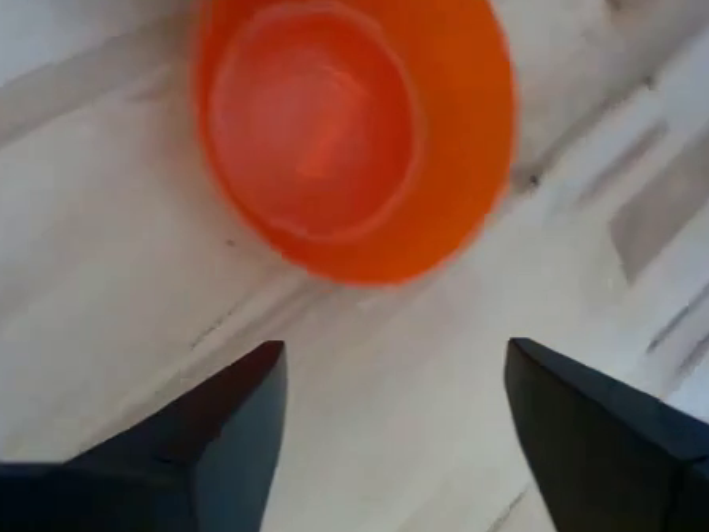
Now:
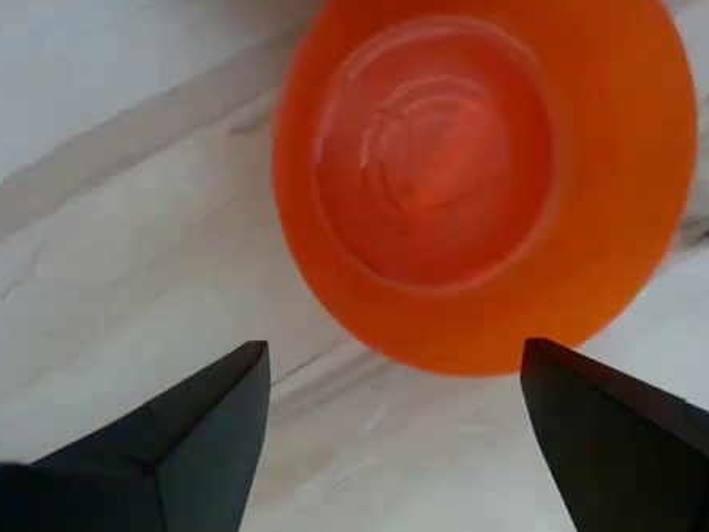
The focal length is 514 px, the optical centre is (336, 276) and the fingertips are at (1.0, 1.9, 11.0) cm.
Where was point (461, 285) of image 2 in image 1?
[355, 231]
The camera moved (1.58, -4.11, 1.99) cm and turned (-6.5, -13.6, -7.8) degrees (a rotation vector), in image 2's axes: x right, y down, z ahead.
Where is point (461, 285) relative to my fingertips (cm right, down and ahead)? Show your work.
Match in image 1: (355, 231)
Lens distortion: small
With the camera's turn undone = (355, 231) rotated by (6.5, 13.6, 7.8) degrees = (492, 180)
Shift in y = 180 - 285 = -105 px
Pixels from centre = 180 - 276 = -96 px
Depth = (focal length · move down - pixels from centre · move ahead) / shift = (514 · (-4.11) - (-96) · 1.99) / (-105) = (-2112.54 - (-191.04)) / (-105) = -1921.5 / (-105) = 18.3 cm
Right of the camera = (x - centre x) · depth / focal length = (461 - 336) · 18.3 / 514 = 4.5 cm
Down from the camera = (y - centre y) · depth / focal length = (285 - 276) · 18.3 / 514 = 0.3 cm
From the fingertips = (right, down, depth) - fingertips = (4.5, 0.3, 18.3) - (1.0, 1.9, 11.0) = (3.5, -1.6, 7.3) cm
Between the fingers? no
